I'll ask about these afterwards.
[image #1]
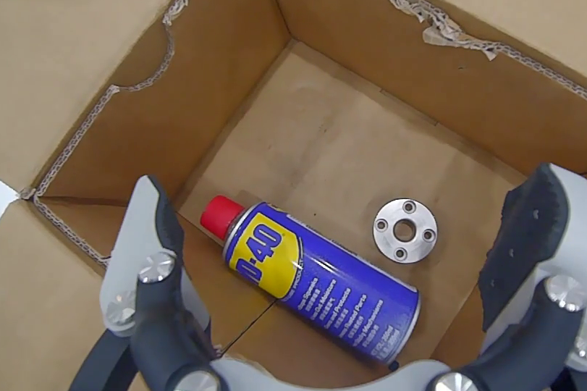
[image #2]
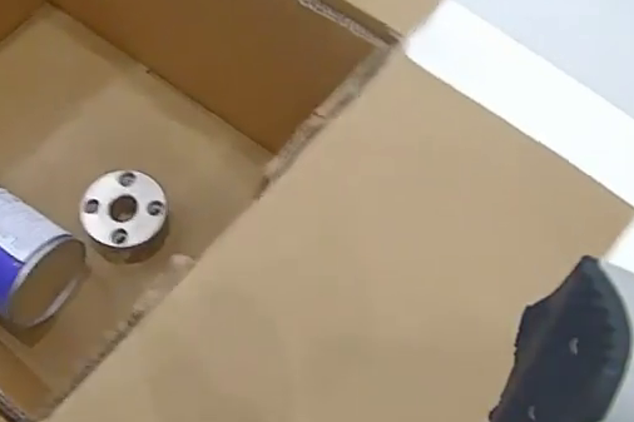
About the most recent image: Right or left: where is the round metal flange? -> Left
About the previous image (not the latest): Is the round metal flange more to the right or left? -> Right
